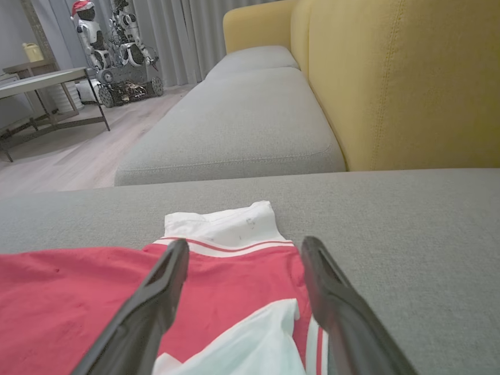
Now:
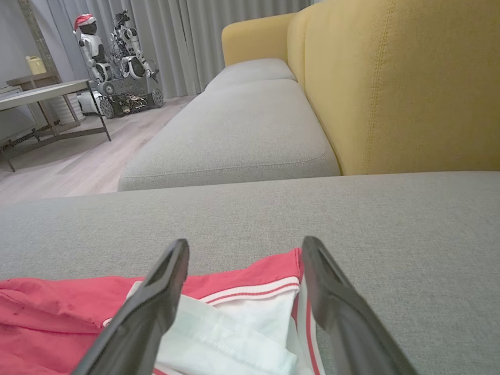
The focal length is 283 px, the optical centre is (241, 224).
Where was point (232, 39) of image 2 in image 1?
[234, 25]
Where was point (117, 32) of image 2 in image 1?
[115, 18]
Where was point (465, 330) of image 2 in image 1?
[486, 350]
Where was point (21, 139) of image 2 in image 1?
[19, 129]
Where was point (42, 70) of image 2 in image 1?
[39, 58]
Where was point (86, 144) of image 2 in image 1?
[85, 134]
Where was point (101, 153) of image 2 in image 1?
[100, 143]
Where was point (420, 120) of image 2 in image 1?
[432, 113]
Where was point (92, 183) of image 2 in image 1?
[90, 174]
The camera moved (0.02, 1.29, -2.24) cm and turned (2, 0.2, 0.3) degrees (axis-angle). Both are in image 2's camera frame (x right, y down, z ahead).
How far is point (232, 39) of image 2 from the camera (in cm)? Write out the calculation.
In image 1: (234, 25)
Lens distortion: small
With the camera's turn undone = (234, 25) rotated by (-2, -0.2, -0.3) degrees = (232, 39)
Parallax in x = 232 - 232 = 0 px, too small to triangulate
Depth: about 261.9 cm
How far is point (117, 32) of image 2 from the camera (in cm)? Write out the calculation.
In image 1: (115, 18)
Lens distortion: small
With the camera's turn undone = (115, 18) rotated by (-2, -0.2, -0.3) degrees = (116, 33)
Parallax in x = 116 - 117 = -1 px, too small to triangulate
Depth: about 303.0 cm
